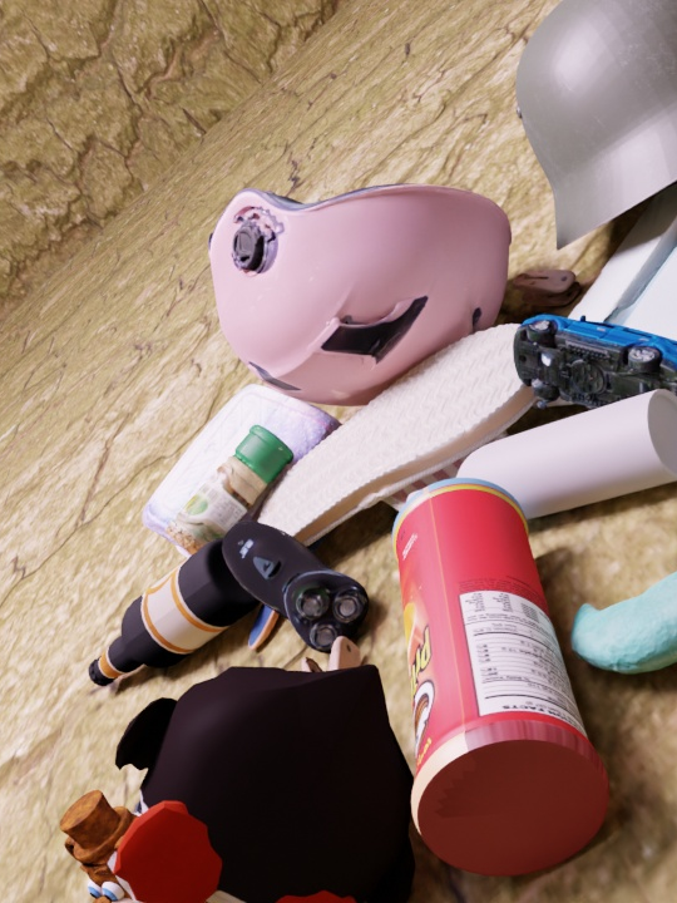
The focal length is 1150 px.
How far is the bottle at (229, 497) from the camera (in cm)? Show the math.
Edge pixels: (278, 437), (180, 548)
Real size across the line of sight ≈ 11.4 cm
Size in the image = √((278 − 180)² + (548 − 437)²) = 148 px
Depth = focal length × real size / size in the image = 1150 × 11.4 / 148 = 88.6 cm
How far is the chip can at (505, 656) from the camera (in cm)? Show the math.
Edge pixels: (490, 483), (515, 874)
Real size across the line of sight ≈ 20.0 cm
Size in the image = √((515 − 490)² + (874 − 483)²) = 392 px
Depth = focal length × real size / size in the image = 1150 × 20.0 / 392 = 58.7 cm
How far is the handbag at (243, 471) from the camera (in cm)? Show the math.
Edge pixels: (156, 533), (298, 400)
Real size across the line of sight ≈ 16.2 cm
Size in the image = √((298 − 156)² + (533 − 400)²) = 195 px
Depth = focal length × real size / size in the image = 1150 × 16.2 / 195 = 95.5 cm
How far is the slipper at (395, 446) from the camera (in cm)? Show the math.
Edge pixels: (256, 520), (513, 355)
Real size across the line of sight ≈ 21.8 cm
Size in the image = √((513 − 256)² + (520 − 355)²) = 305 px
Depth = focal length × real size / size in the image = 1150 × 21.8 / 305 = 82.2 cm
